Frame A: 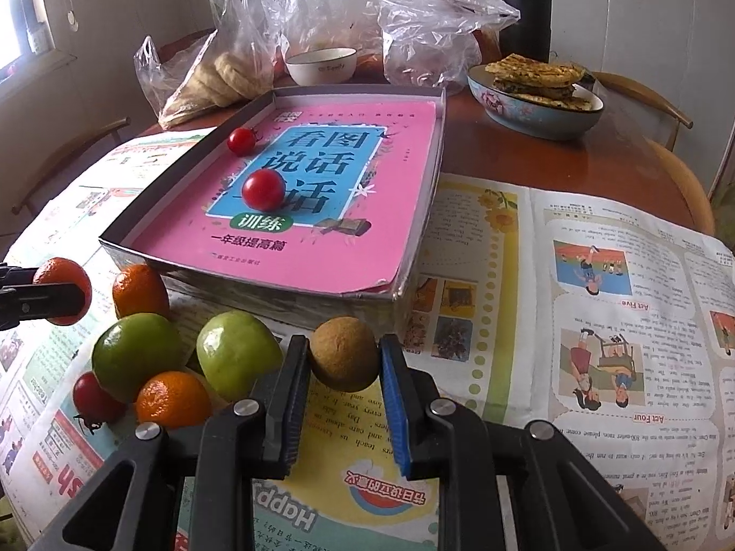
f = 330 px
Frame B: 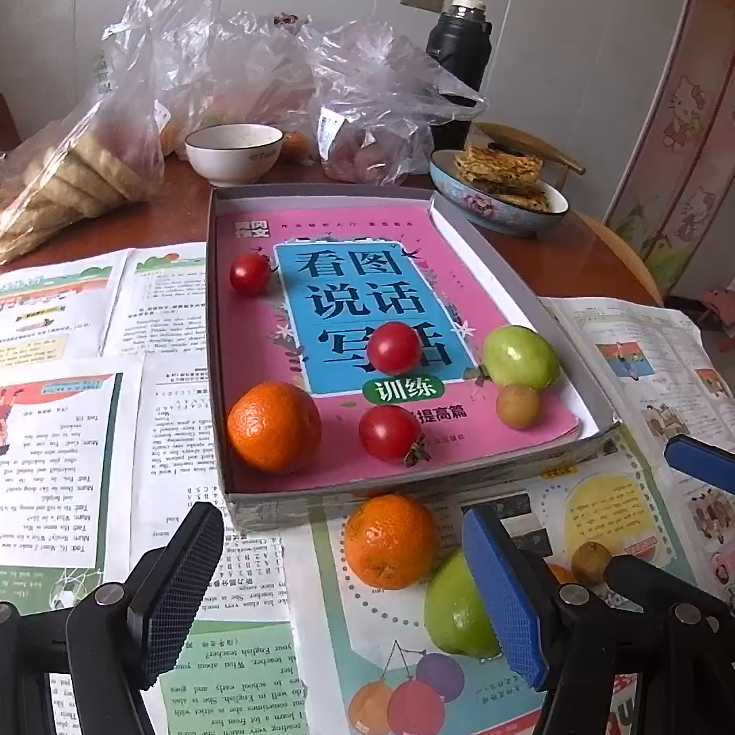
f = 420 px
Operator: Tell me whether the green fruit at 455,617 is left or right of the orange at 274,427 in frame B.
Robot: right
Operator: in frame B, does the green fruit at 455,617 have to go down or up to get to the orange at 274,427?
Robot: up
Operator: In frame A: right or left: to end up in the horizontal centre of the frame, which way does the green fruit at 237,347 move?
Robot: right
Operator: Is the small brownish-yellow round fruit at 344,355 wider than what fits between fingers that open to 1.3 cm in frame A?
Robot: yes
